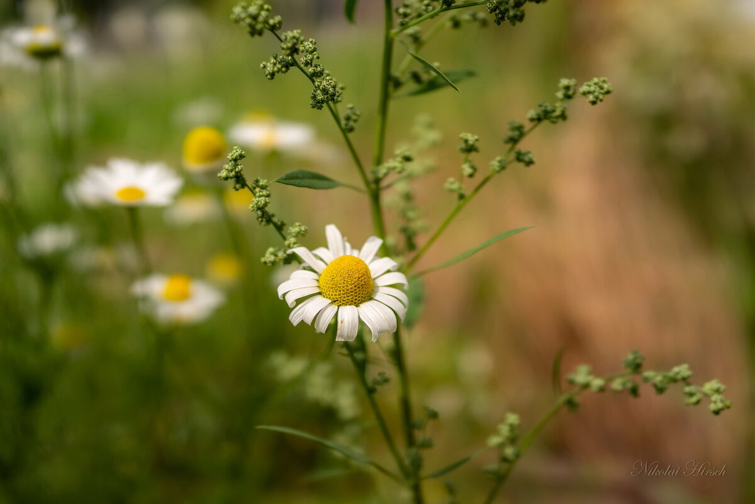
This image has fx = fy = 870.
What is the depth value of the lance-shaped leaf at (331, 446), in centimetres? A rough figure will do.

about 19 cm

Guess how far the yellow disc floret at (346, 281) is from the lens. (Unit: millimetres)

about 185 mm

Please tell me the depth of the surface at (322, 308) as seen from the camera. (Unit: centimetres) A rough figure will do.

about 18 cm

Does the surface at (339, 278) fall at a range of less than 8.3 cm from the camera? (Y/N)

N

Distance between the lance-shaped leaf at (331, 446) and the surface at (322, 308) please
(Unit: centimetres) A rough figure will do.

about 3 cm

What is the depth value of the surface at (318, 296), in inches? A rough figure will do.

about 7 in

